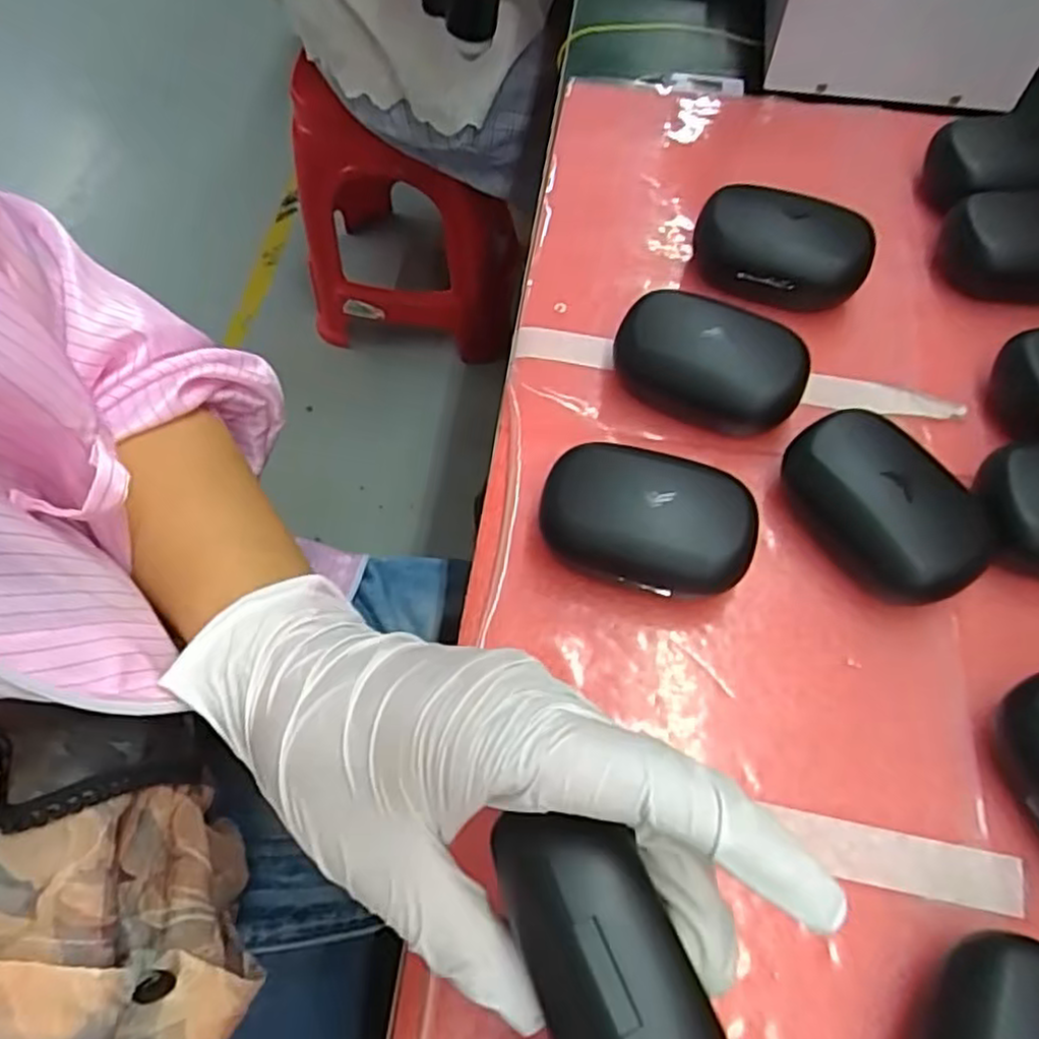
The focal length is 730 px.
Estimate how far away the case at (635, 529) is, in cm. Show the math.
Opposite edges: (541, 493), (755, 547)
Actual span ≈ 9.1 cm
Span in pixels = √((755 - 541)² + (547 - 493)²) = 221 px
Distance = focal length × actual span / span in pixels = 730 × 9.1 / 221 = 30.1 cm
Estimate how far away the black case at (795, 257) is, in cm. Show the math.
Opposite edges: (695, 225), (869, 273)
Actual span ≈ 9.2 cm
Span in pixels = √((869 - 695)² + (273 - 225)²) = 180 px
Distance = focal length × actual span / span in pixels = 730 × 9.2 / 180 = 37.3 cm
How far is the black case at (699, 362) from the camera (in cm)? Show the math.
Opposite edges: (617, 332), (803, 395)
Actual span ≈ 9.1 cm
Span in pixels = √((803 - 617)² + (395 - 332)²) = 196 px
Distance = focal length × actual span / span in pixels = 730 × 9.1 / 196 = 33.9 cm
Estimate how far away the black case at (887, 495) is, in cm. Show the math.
Opposite edges: (805, 429), (964, 588)
Actual span ≈ 9.4 cm
Span in pixels = √((964 - 805)² + (588 - 429)²) = 225 px
Distance = focal length × actual span / span in pixels = 730 × 9.4 / 225 = 30.5 cm
